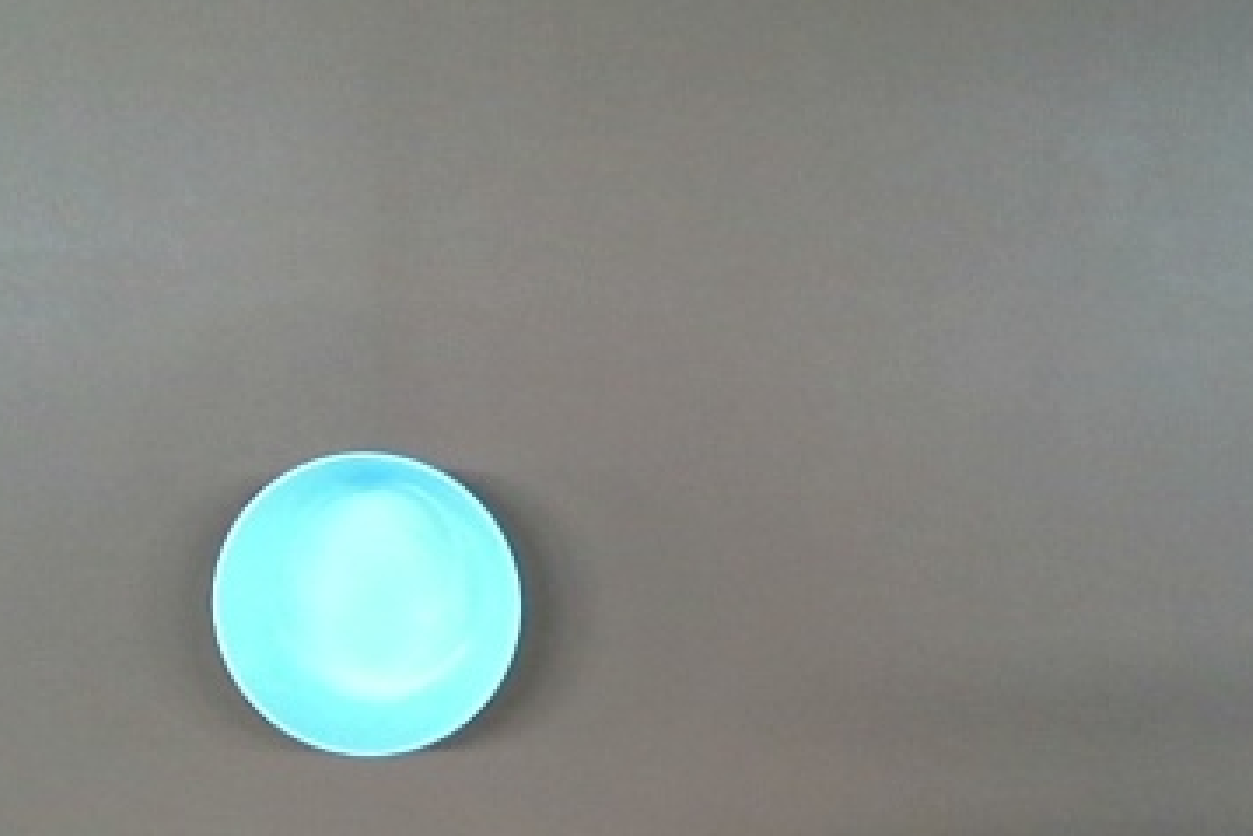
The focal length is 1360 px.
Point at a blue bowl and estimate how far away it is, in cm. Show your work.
Pixel: (365, 603)
Opposite edges: (211, 605), (523, 605)
Size in pixels = 523 - 211 = 312 px
Real size ≈ 12.3 cm
Distance = focal length * real size / size in pixels = 1360 * 12.3 / 312 = 53.6 cm
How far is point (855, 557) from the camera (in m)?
0.56
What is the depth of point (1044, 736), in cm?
57.3
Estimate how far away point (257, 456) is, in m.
0.56
